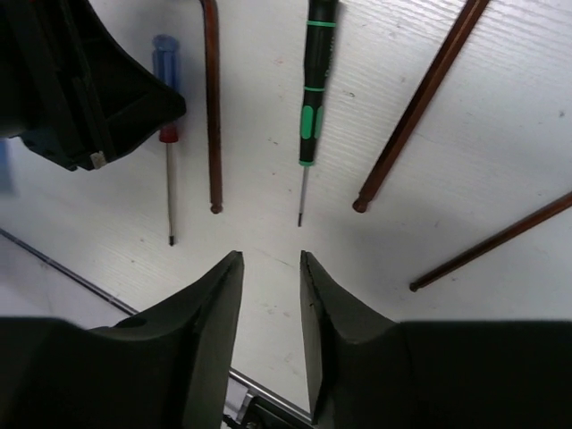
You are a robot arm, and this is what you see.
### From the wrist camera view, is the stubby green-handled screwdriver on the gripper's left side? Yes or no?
no

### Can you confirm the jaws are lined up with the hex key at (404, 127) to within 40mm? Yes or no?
no

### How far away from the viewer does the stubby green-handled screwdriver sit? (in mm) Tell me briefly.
Looks like 200mm.

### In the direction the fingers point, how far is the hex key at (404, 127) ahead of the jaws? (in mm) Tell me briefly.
Still 88mm.

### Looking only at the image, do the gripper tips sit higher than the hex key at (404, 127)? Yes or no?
No.

